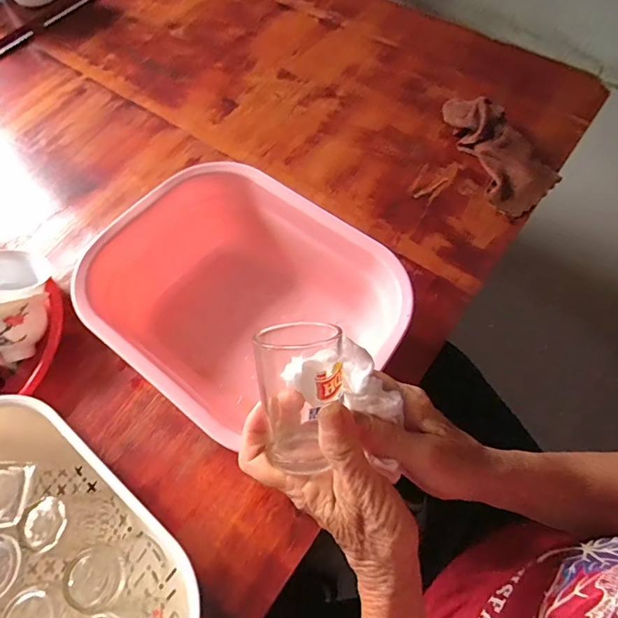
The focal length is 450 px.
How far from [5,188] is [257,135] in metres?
0.365

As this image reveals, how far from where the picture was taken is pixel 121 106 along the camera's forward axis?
2.365 ft

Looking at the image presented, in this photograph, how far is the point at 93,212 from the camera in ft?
2.003

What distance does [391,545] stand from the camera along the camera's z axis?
25.0cm

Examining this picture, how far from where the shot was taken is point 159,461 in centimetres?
46.5

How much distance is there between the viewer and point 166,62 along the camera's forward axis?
75.4 centimetres

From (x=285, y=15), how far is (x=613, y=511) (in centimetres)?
85.3

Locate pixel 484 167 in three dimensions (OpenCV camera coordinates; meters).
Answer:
(0.243, -0.196, 0.624)

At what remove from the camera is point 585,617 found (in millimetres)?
257

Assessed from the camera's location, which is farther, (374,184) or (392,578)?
(374,184)

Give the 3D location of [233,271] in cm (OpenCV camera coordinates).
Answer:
(-9.2, -4.6, 54.9)

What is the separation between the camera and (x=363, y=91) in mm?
707

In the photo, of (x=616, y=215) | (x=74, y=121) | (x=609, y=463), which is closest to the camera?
(x=609, y=463)

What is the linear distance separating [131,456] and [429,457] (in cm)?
32.2

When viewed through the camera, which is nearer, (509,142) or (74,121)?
(509,142)

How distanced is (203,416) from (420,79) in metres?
0.616

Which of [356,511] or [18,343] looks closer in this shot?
[356,511]

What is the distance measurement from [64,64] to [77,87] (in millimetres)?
76

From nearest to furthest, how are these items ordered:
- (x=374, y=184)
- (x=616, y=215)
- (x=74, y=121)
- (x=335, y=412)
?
(x=335, y=412) < (x=374, y=184) < (x=74, y=121) < (x=616, y=215)

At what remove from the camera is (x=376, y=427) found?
0.892 feet

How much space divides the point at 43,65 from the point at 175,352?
24.84 inches

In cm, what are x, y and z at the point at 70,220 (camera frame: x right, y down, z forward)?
(-31.7, -11.7, 59.7)

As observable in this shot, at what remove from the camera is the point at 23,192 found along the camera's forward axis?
0.632 meters
